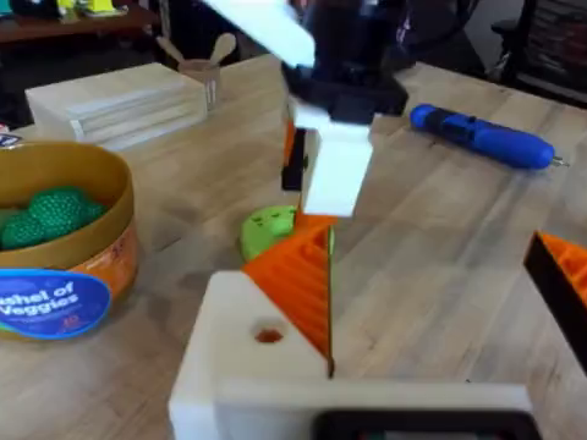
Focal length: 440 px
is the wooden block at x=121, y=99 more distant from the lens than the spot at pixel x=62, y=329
yes
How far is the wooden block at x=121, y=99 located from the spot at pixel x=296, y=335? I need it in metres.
Just about 0.527 metres.
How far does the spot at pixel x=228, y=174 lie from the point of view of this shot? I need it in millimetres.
Maybe 535 millimetres.
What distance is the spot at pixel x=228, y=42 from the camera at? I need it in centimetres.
Roughly 64.1 centimetres.
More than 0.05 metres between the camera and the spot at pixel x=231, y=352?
yes
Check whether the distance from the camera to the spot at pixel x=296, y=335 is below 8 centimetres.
no
